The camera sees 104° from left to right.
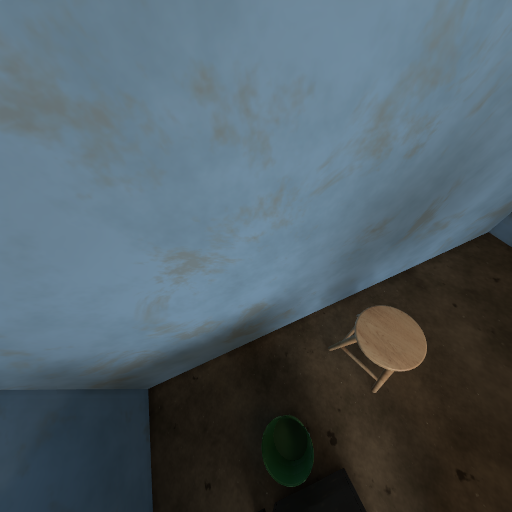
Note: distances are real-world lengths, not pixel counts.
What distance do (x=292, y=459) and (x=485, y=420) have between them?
1.021m

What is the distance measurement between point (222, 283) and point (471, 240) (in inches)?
78.44

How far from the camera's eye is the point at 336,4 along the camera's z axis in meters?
0.286

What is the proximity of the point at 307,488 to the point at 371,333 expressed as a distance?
85.2 cm

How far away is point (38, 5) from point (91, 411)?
4.731 ft

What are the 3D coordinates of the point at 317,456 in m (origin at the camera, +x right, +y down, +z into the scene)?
(0.332, 1.084, 1.076)

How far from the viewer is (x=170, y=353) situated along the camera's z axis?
1.069 metres

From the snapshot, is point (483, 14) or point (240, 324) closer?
point (483, 14)

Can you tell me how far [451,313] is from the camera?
51.69 inches

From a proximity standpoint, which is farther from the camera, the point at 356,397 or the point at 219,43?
the point at 356,397

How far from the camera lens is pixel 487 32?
39.3 cm

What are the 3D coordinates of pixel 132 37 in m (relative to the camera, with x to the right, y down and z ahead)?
(-0.151, -0.267, 0.243)

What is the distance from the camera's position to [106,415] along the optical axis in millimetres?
1064

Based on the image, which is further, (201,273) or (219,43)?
(201,273)

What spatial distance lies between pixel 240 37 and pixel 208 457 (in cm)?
174.2

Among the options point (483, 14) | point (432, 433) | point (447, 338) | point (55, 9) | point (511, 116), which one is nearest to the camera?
point (55, 9)

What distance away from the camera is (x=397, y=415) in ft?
3.613

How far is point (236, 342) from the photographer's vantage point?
1.354 m

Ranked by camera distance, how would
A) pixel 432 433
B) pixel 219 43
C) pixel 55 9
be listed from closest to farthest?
pixel 55 9, pixel 219 43, pixel 432 433

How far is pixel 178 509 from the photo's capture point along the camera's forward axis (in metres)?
1.070

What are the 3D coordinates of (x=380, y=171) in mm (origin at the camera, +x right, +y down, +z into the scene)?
(366, -249, 585)

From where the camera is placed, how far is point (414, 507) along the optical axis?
924mm

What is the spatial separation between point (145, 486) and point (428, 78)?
6.699 ft
